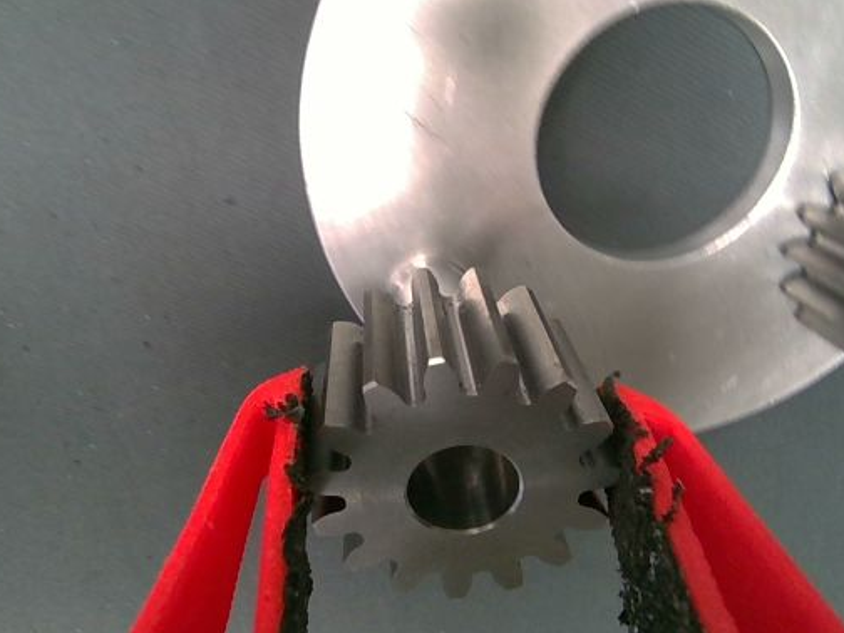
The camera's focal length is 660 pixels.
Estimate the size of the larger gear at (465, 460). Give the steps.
Physical size ~ 4.5 cm
Endpoints: (454, 595), (480, 280)
Size in pixels = sqrt((480 - 454)**2 + (595 - 280)**2) = 316 px
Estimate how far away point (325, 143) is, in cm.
12.0
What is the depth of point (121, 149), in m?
0.125
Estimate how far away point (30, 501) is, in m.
0.149
